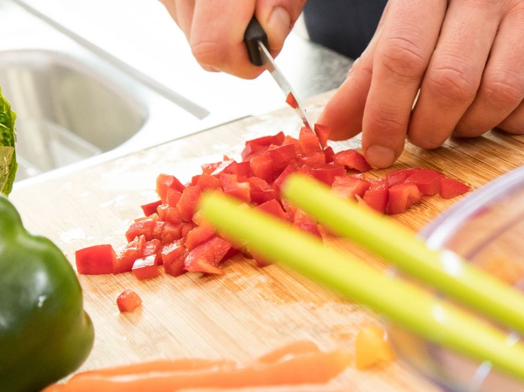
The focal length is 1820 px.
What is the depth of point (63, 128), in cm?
146.3
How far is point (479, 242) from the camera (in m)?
0.696
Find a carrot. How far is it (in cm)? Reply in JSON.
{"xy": [162, 385], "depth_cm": 82.7}
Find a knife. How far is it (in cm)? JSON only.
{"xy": [266, 61], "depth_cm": 115.2}
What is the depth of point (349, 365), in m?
0.893
